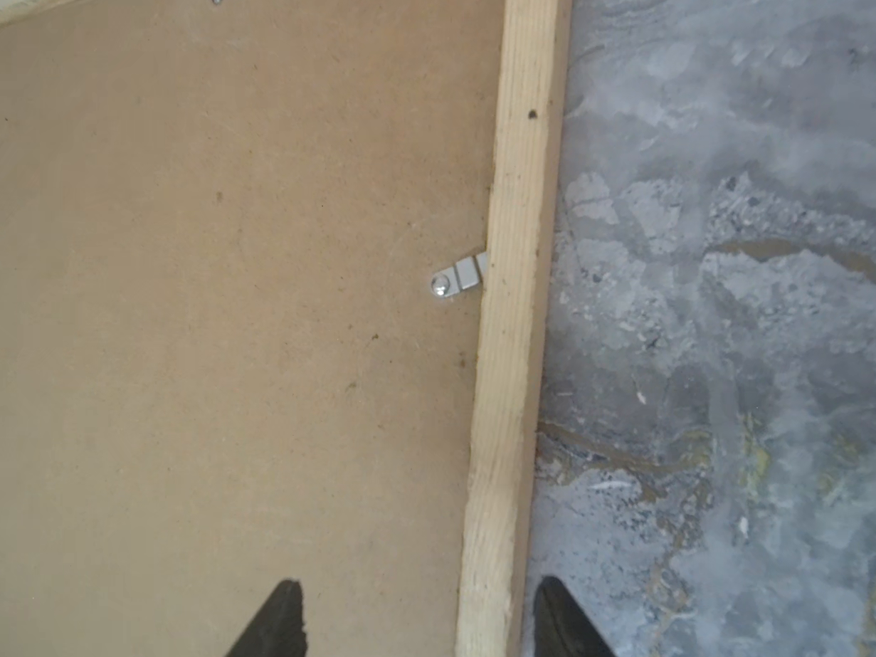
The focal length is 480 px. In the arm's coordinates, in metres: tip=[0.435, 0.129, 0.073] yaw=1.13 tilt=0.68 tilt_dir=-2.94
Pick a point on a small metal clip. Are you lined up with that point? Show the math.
Small metal clip: pixel (452, 280)
Spot straight below the gripper: (480, 533)
Gap right in the image ≈ -0.010 m
Gap up in the image ≈ 0.069 m
Image right, in the arm's axes = (cos(yaw), sin(yaw)) = (cos(1.13), sin(1.13)) = (0.427, 0.904)
Image up, in the arm's axes = (-sin(yaw), cos(yaw)) = (-0.904, 0.427)
Move = gap right × image right + gap up × image up = -0.010 × (0.427, 0.904) + 0.069 × (-0.904, 0.427) = (-0.067, 0.020) m
New position = tip + move = (0.435, 0.129) + (-0.067, 0.020) = (0.368, 0.149) m
Distance to move = √((-0.067)² + 0.020²) = 0.070 m
Lined up (within 0.02 m)? 0.070 ≥ 0.02, so no
